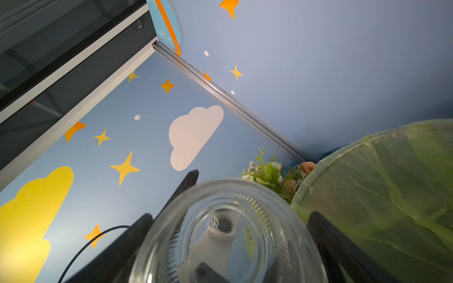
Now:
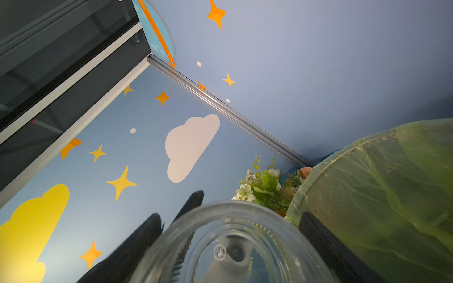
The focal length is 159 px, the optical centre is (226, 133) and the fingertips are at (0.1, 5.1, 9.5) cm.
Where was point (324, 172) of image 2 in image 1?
[330, 165]
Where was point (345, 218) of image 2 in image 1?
[347, 210]
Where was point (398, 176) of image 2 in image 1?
[402, 172]
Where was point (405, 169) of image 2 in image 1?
[410, 166]
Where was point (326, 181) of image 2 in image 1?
[331, 175]
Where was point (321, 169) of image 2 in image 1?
[327, 162]
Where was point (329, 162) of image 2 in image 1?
[336, 156]
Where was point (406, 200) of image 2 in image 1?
[407, 195]
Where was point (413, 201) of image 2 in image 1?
[414, 196]
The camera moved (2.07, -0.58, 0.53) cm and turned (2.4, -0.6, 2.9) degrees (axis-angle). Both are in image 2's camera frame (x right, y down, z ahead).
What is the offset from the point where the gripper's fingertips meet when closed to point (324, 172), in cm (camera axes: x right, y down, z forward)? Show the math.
Same point in image 1: (330, 165)
Lens distortion: small
With the camera's turn undone = (330, 165) rotated by (-2.4, 0.6, -2.9) degrees = (335, 167)
Disparity in x = 335 − 324 = 11 px
Pixels from centre = 335 − 226 = 109 px
Depth = (focal length × move right − pixels from centre × move ahead) / disparity = (159 × 2.07 − 109 × 0.53) / 11 = (329.13 − 57.77) / 11 = 271.36 / 11 = 24.7 cm
Right of the camera ≈ 15.3 cm
Down from the camera ≈ 5.7 cm
From the fingertips = (right, down, depth) − fingertips = (15.3, 5.7, 24.7) − (0.1, 5.1, 9.5) = (15.2, 0.6, 15.2) cm
Would the fingertips close on that exact spot? no
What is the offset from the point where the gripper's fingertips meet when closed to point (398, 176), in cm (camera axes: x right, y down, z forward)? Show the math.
Same point in image 1: (402, 172)
Lens distortion: small, but non-square pixels can throw off triangulation
Depth ≈ 20.2 cm
Right of the camera ≈ 21.9 cm
Down from the camera ≈ 5.3 cm
From the fingertips = (right, down, depth) − fingertips = (21.9, 5.3, 20.2) − (0.1, 5.1, 9.5) = (21.8, 0.2, 10.7) cm
Would the fingertips close on that exact spot? no
